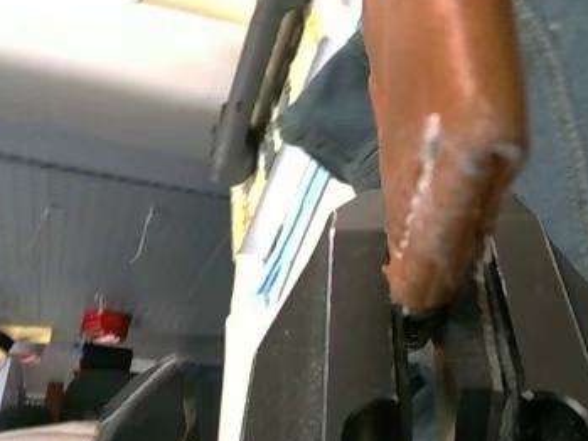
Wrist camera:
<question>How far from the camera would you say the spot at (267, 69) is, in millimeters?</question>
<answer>~567 millimeters</answer>
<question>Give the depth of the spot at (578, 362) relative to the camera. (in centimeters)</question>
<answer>~6.0 centimeters</answer>
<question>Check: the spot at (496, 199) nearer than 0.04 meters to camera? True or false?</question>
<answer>false</answer>
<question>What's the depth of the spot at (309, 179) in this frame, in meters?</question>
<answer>~0.543 meters</answer>
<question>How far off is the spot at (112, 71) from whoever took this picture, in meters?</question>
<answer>~0.958 meters</answer>
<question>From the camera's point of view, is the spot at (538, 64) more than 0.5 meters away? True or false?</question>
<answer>false</answer>
